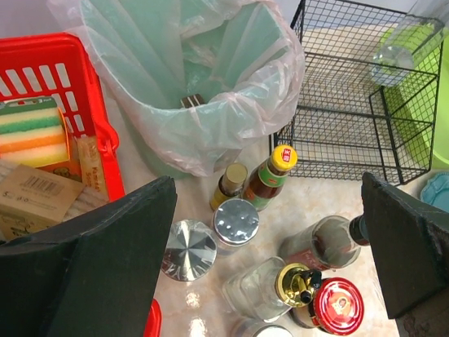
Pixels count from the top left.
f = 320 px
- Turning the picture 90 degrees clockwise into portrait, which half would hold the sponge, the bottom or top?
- top
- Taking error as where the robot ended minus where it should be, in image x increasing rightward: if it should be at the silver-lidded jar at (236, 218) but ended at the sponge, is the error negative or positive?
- negative
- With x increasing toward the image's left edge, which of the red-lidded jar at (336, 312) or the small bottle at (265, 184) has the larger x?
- the small bottle
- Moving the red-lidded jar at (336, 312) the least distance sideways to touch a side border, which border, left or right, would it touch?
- right
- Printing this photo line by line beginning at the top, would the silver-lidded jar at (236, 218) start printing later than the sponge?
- yes
